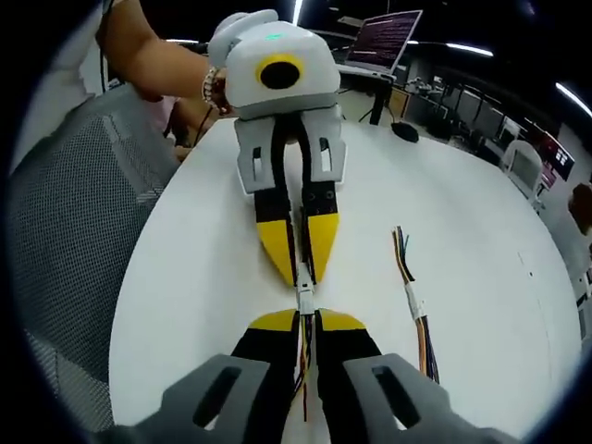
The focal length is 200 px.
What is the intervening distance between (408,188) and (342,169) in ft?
0.613

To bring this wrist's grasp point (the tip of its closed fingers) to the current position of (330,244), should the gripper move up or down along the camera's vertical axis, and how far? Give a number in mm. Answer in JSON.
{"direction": "up", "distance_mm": 42}

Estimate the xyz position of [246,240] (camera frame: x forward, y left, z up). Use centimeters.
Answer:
(17.4, 5.2, -1.4)

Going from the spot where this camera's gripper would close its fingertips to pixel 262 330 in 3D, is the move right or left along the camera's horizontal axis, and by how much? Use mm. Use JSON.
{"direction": "left", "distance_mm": 30}

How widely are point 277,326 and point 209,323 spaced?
0.070 metres

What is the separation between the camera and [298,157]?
28.4cm

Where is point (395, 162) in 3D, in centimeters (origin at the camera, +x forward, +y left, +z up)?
(31.7, -17.0, 11.5)

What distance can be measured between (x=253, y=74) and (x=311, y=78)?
1.35 inches

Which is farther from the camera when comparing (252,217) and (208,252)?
(252,217)

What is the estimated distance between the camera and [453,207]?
24.4 centimetres

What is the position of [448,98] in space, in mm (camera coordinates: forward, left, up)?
(3062, -3639, 3169)

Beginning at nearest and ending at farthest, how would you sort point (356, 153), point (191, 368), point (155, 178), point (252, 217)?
point (191, 368) < point (252, 217) < point (155, 178) < point (356, 153)

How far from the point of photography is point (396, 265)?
16.7 cm

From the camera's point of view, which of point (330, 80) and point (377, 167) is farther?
point (377, 167)

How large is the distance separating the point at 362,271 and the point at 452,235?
0.503 feet

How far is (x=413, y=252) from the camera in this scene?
0.585 ft

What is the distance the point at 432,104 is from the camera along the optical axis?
3237mm

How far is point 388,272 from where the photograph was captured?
16.1 cm

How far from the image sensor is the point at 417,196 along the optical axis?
24.9cm

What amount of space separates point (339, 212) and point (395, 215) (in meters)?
0.072

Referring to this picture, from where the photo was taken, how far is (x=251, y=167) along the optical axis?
134 millimetres

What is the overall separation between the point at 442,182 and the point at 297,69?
0.342 m

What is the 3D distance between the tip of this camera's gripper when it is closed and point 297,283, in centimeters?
2.3

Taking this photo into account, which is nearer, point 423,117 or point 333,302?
point 333,302

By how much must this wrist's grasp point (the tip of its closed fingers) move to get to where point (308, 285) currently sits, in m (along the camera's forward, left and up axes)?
(0.010, 0.007, 0.011)

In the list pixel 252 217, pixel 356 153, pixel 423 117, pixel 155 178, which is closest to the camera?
pixel 252 217

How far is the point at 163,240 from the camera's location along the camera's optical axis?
0.162 meters
